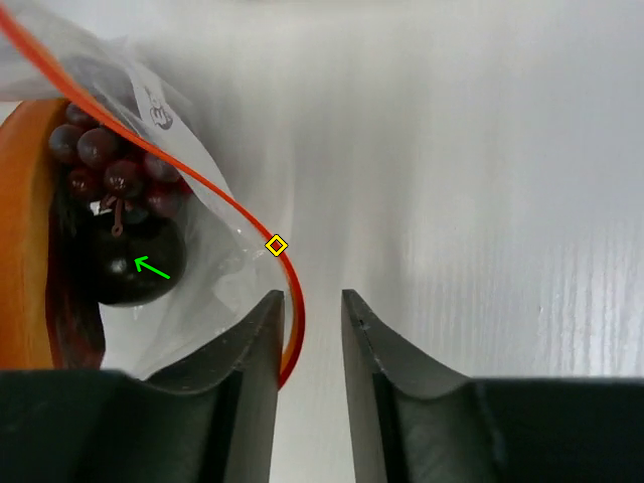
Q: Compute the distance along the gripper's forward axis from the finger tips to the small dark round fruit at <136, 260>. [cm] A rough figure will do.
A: ~5cm
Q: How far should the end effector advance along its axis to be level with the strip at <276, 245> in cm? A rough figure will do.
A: ~7cm
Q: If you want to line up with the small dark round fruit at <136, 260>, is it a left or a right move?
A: left
